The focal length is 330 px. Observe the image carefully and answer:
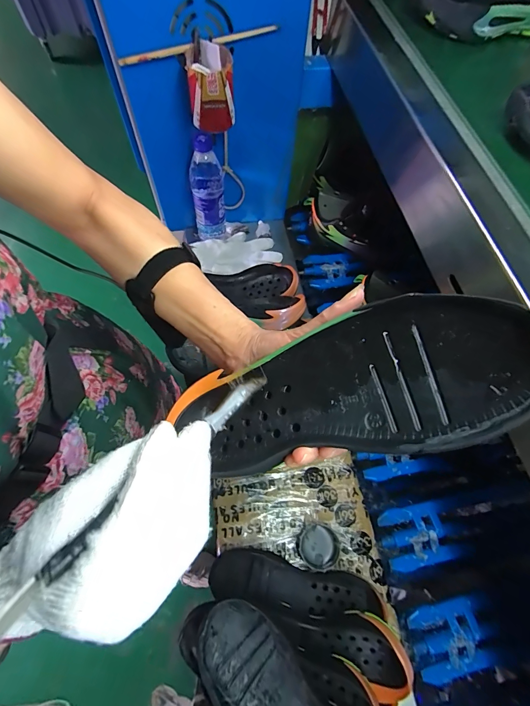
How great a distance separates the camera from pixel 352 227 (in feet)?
2.377

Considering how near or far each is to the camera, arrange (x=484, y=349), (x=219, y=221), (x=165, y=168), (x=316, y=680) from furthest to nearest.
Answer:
1. (x=219, y=221)
2. (x=165, y=168)
3. (x=316, y=680)
4. (x=484, y=349)

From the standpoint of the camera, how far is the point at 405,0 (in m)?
0.461

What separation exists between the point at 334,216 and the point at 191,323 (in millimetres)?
548

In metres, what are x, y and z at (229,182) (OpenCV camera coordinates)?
(-0.073, -0.350, 0.679)

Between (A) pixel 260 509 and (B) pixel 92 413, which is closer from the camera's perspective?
(B) pixel 92 413

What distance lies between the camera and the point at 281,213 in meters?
0.771

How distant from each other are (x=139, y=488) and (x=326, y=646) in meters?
0.393

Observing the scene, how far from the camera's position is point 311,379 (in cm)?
24.5

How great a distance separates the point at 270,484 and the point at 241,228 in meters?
0.554

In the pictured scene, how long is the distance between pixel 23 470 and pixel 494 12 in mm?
723

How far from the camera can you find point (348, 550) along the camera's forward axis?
1.672ft

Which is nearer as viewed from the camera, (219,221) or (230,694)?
(230,694)

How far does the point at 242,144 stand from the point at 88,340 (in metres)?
0.477

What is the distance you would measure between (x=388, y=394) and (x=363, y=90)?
17.48 inches

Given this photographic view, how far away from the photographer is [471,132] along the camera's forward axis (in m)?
0.349

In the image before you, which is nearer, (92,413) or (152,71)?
(92,413)

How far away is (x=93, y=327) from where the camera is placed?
0.421 m

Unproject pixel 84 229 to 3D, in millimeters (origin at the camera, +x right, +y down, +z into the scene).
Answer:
(-175, -120, 321)

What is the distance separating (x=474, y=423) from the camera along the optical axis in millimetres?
179

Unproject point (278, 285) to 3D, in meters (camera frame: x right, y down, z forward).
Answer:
(0.025, -0.127, 0.621)

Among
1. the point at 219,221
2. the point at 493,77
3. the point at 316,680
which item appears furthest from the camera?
the point at 219,221

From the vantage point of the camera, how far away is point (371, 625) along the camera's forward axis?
0.403 meters
